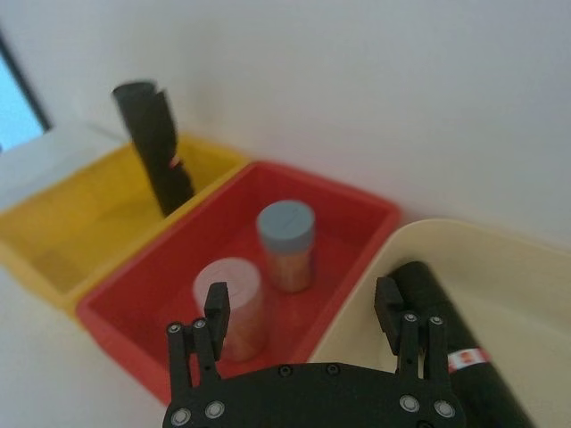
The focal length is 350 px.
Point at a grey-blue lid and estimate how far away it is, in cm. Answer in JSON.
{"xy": [286, 222], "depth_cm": 32.6}
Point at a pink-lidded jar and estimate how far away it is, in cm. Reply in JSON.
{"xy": [246, 336], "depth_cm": 29.1}
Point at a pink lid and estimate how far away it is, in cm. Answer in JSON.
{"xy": [235, 271], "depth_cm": 28.5}
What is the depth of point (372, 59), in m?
0.284
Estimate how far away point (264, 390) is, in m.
0.106
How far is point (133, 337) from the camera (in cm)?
34.2
